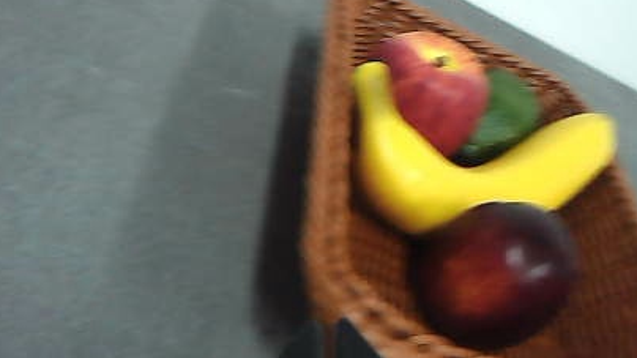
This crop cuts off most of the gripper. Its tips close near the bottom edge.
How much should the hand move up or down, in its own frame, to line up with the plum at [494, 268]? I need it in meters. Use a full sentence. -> The TCP, moving up or down in the end effector's frame to center on the plum at [494, 268], needs to go 0.072 meters down.
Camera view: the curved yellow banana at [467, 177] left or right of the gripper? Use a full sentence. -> Aligning the TCP with the curved yellow banana at [467, 177] requires a shift to the right.
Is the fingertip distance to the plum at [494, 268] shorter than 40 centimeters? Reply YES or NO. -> YES
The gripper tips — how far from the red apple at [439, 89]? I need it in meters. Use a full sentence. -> The gap between the jaw tips and the red apple at [439, 89] is about 0.251 meters.
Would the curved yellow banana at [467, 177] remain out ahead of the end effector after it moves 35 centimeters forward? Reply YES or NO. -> NO
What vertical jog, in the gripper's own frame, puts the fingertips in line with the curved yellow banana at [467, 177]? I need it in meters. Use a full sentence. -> For the arm to point straight at the curved yellow banana at [467, 177], its up/down shift in the tool frame is 0.055 meters down.
